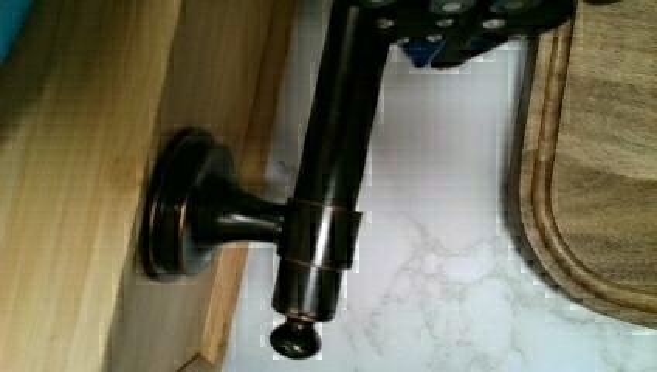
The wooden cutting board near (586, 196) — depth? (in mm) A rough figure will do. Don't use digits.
Two hundred seventeen millimetres
